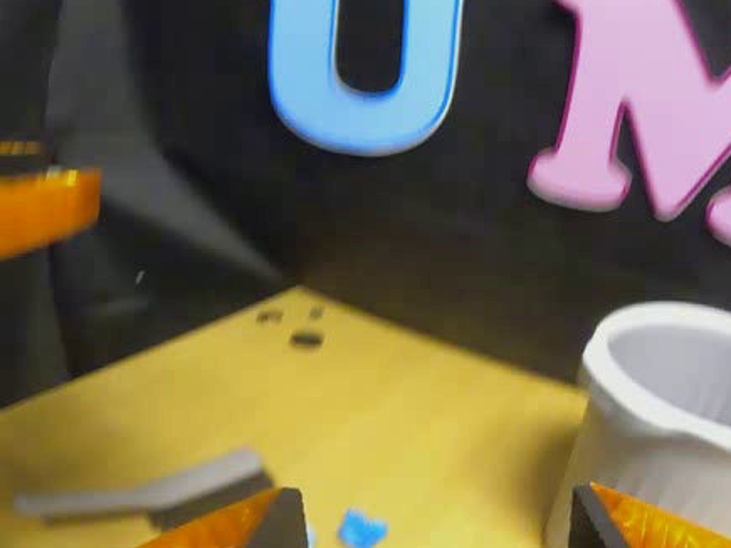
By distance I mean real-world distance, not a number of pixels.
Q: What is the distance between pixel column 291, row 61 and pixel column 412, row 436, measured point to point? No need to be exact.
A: They're about 566mm apart.
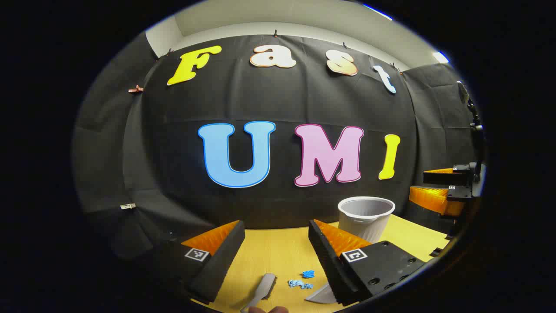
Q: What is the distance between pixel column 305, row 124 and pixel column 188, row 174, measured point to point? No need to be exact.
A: They're about 554mm apart.
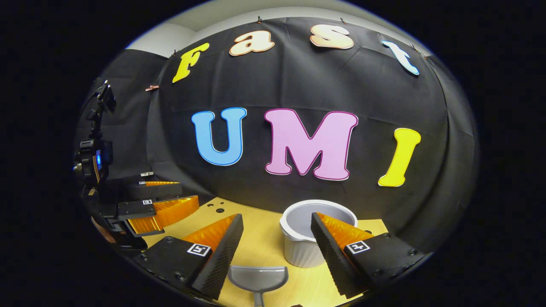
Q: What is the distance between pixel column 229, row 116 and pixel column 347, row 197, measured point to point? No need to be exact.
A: They're about 663mm apart.
